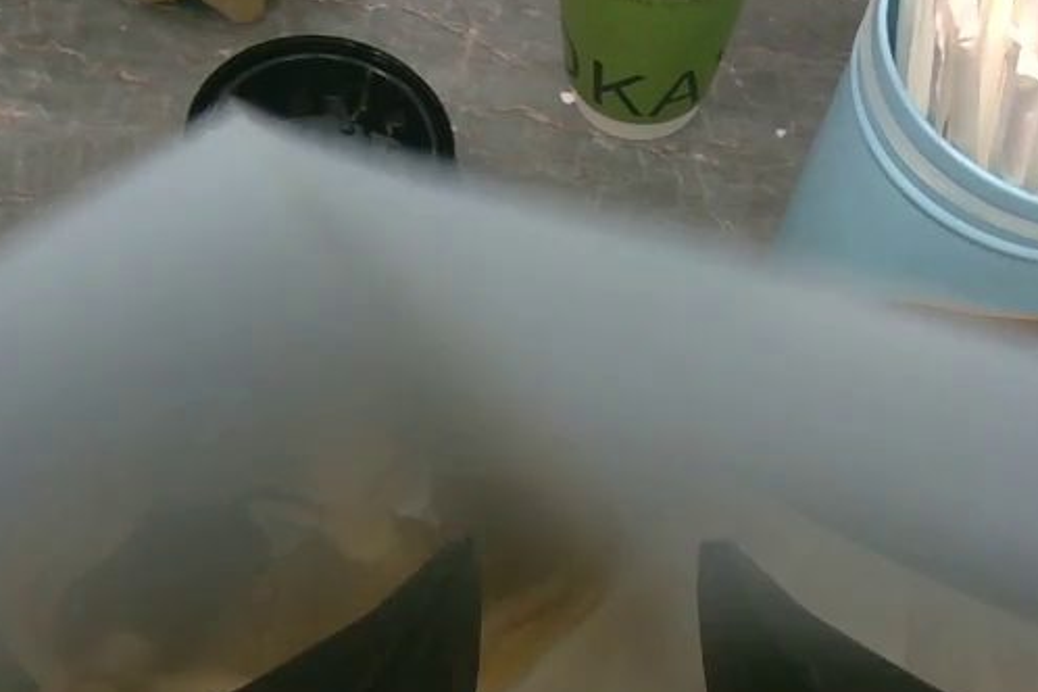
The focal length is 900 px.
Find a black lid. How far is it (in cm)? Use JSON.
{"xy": [328, 84], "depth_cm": 33.1}
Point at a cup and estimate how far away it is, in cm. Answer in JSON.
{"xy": [649, 5], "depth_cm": 32.0}
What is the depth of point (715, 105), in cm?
41.4
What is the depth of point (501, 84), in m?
0.410
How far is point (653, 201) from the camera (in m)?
0.395
